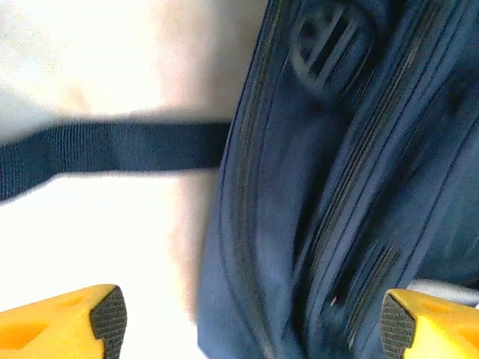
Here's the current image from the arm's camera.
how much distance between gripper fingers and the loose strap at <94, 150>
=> Distance is 9.6 cm.
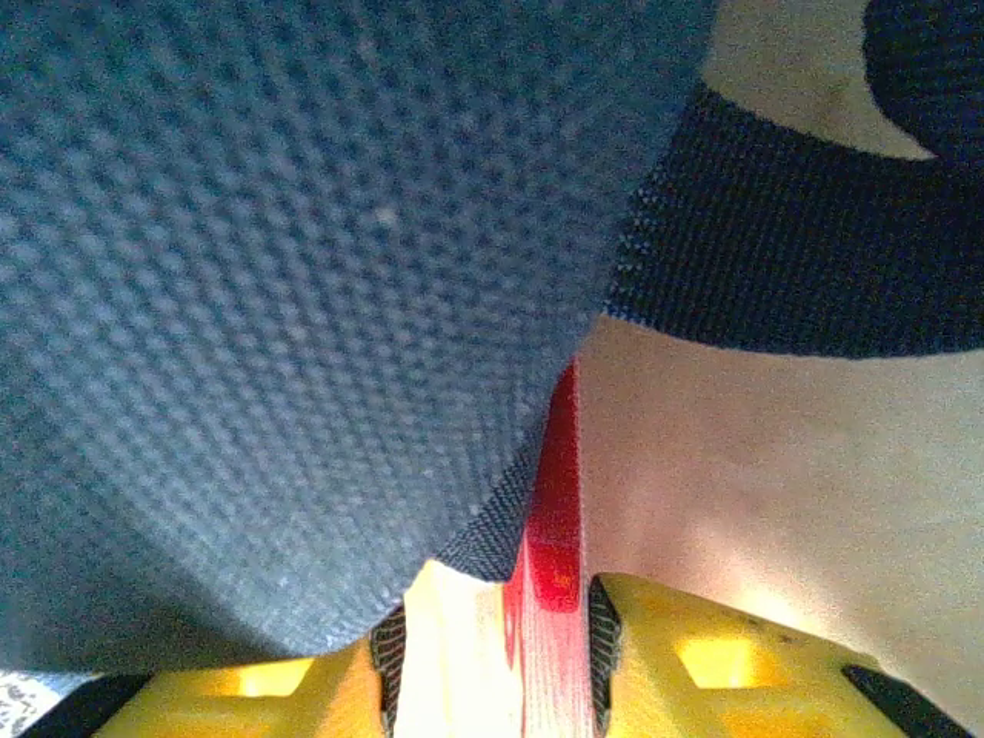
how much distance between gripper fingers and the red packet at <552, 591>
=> Distance is 1.5 cm.
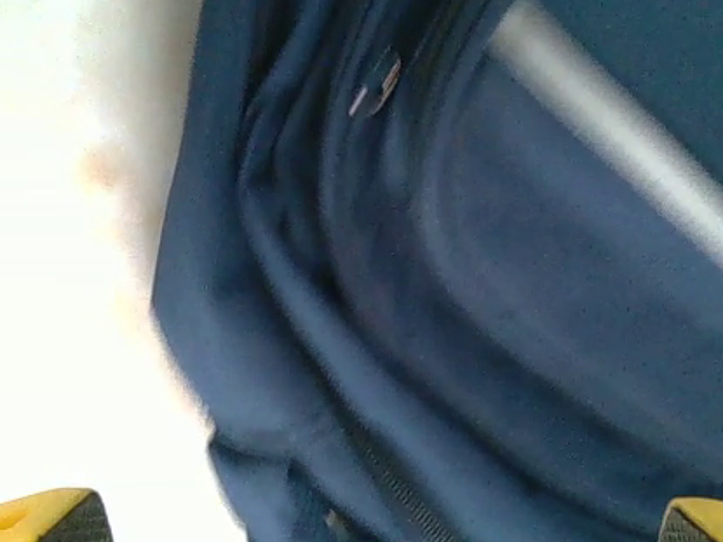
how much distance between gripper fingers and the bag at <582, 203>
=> Distance is 11.8 cm.
